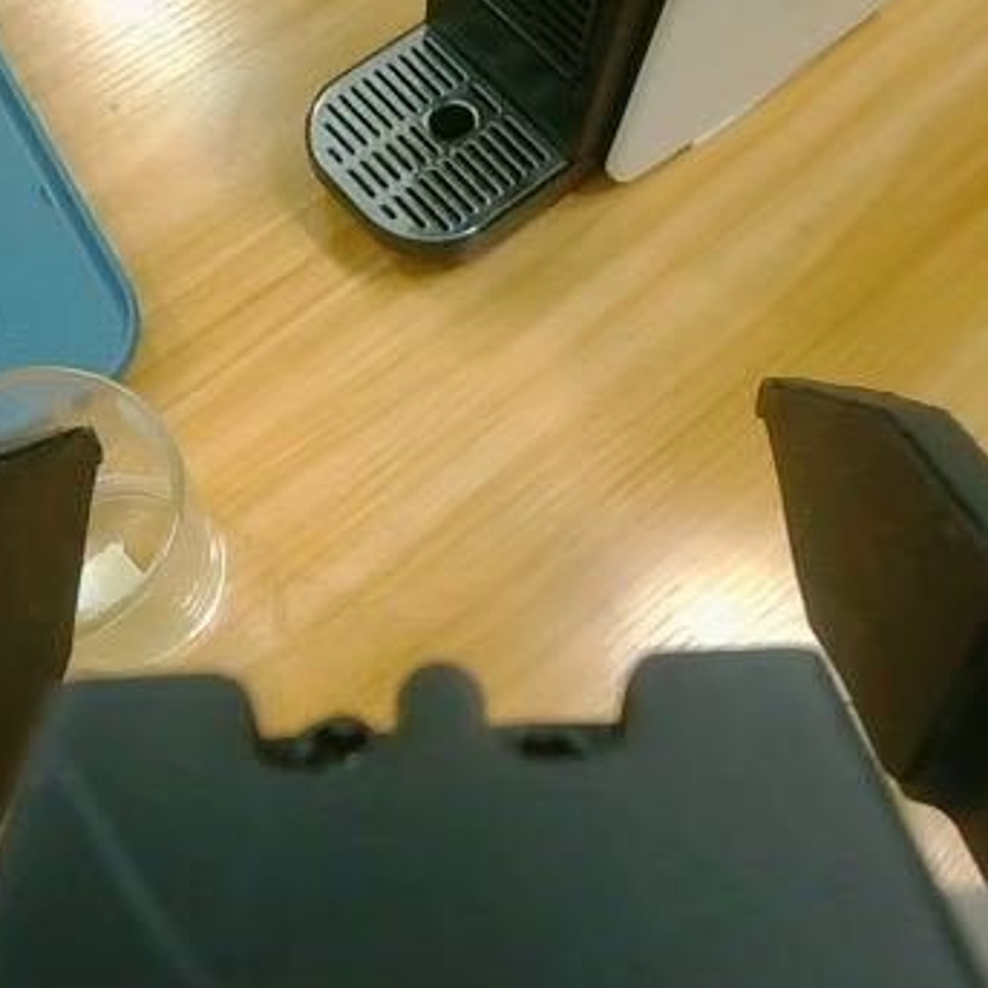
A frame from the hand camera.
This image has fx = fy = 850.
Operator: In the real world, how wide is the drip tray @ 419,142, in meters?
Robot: About 0.081 m.
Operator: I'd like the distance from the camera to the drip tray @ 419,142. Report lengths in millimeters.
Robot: 316 mm.
